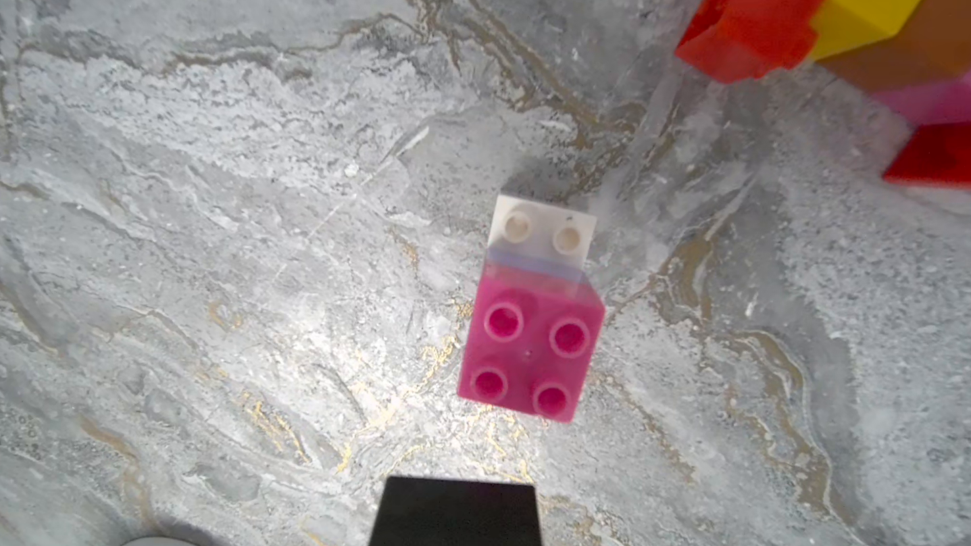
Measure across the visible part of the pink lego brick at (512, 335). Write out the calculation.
Real span ≈ 3.1 cm
Endpoints: (470, 326), (592, 354)
Apparent span = √((592 - 470)² + (354 - 326)²) = 125 px
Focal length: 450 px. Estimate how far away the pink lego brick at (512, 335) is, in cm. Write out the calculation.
Distance from the camera = focal length · real span / apparent span = 450 · 3.1 / 125 = 11.2 cm
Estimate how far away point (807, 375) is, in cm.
16.8
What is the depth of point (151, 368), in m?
0.20
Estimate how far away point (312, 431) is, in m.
0.20
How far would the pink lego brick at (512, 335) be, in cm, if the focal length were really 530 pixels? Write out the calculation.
Distance from the camera = focal length · real span / apparent span = 530 · 3.1 / 125 = 13.1 cm
